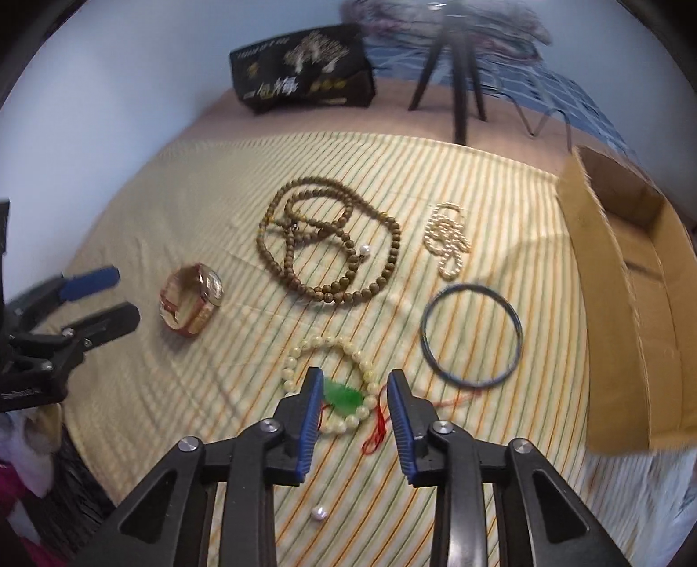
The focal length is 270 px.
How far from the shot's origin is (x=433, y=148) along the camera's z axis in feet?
0.85

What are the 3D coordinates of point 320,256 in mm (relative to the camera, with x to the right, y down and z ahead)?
(-21, -20, 201)

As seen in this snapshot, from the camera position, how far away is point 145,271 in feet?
0.75

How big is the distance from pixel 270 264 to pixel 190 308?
0.08 meters

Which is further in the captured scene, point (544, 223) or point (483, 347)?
point (544, 223)

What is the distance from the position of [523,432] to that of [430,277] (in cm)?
12.0

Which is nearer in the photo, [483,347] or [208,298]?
[483,347]

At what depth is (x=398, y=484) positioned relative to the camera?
118mm

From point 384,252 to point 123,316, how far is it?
179mm

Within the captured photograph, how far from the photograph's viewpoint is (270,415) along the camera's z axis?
0.15 metres

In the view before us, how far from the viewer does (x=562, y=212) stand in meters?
0.20

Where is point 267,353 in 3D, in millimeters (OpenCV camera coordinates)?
(-53, 45, 167)

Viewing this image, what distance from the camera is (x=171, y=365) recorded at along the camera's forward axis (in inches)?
6.75

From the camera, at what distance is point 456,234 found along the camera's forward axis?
0.19m

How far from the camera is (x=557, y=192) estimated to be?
0.21 m

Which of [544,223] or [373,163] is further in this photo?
[373,163]

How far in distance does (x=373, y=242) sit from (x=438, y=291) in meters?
0.06
